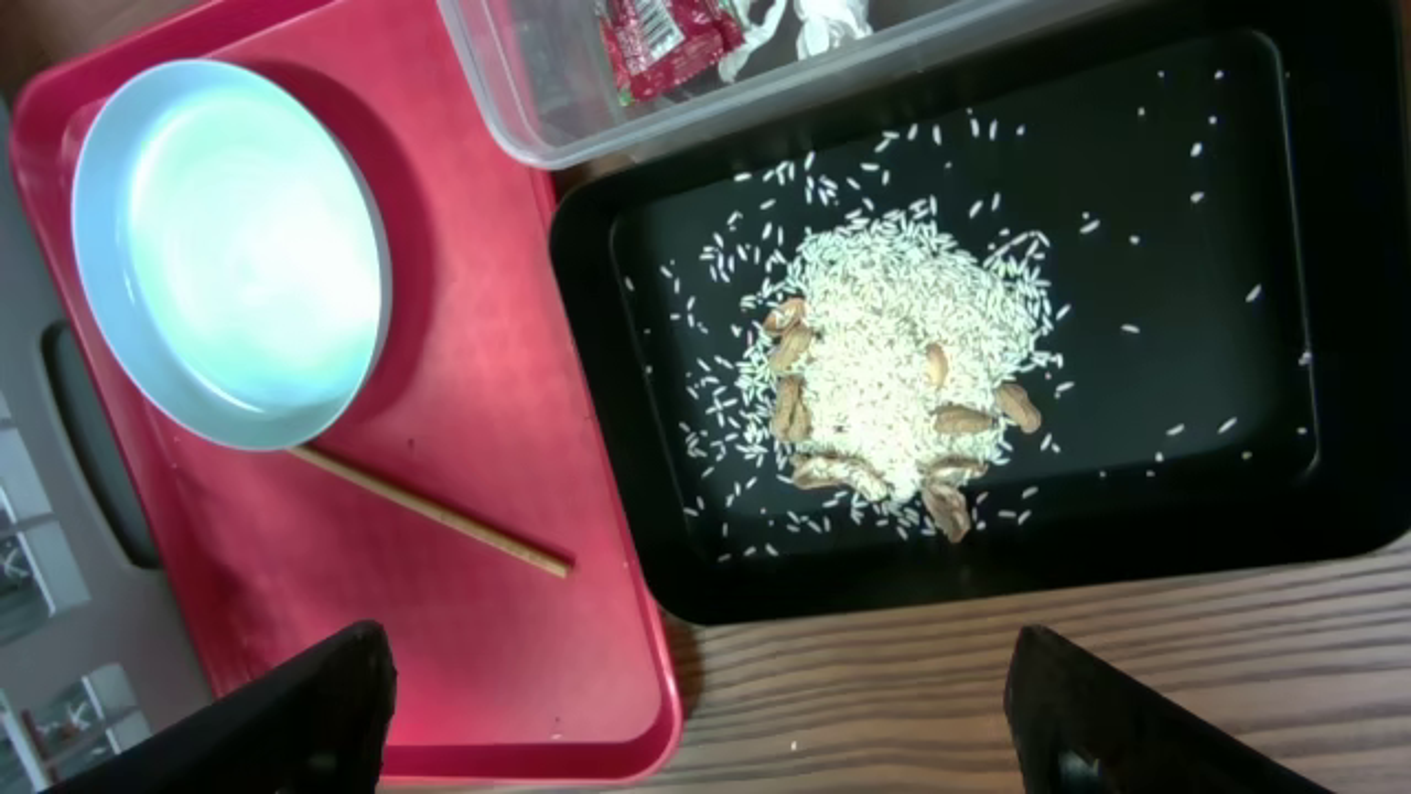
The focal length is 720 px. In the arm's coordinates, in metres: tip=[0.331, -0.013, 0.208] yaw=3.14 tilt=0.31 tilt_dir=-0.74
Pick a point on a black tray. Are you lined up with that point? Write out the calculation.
Black tray: pixel (1271, 492)
Spot straight below the gripper: (819, 369)
Error right in the picture ≈ 0.171 m
Error up in the picture ≈ -0.040 m
Picture right, in the arm's axes = (cos(yaw), sin(yaw)) = (cos(3.14), sin(3.14)) = (-1.000, 0.002)
Picture up, in the arm's axes = (-sin(yaw), cos(yaw)) = (-0.002, -1.000)
Move = error right * picture right + error up * picture up = 0.171 * (-1.000, 0.002) + (-0.040) * (-0.002, -1.000) = (-0.171, 0.040) m
Target = tip + move = (0.331, -0.013) + (-0.171, 0.040) = (0.160, 0.027) m
Distance to move = sqrt((-0.171)^2 + 0.040^2) = 0.176 m
Lined up (within 0.02 m)? 0.176 >= 0.02, so no
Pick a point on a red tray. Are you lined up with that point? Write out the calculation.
Red tray: pixel (536, 687)
Spot straight below the gripper: (819, 369)
Error right in the picture ≈ -0.142 m
Error up in the picture ≈ -0.180 m
Picture right, in the arm's axes = (cos(yaw), sin(yaw)) = (cos(3.14), sin(3.14)) = (-1.000, 0.002)
Picture up, in the arm's axes = (-sin(yaw), cos(yaw)) = (-0.002, -1.000)
Move = error right * picture right + error up * picture up = -0.142 * (-1.000, 0.002) + (-0.180) * (-0.002, -1.000) = (0.142, 0.180) m
Target = tip + move = (0.331, -0.013) + (0.142, 0.180) = (0.473, 0.167) m
Distance to move = sqrt(0.142^2 + 0.180^2) = 0.229 m
Lined up (within 0.02 m)? 0.229 >= 0.02, so no
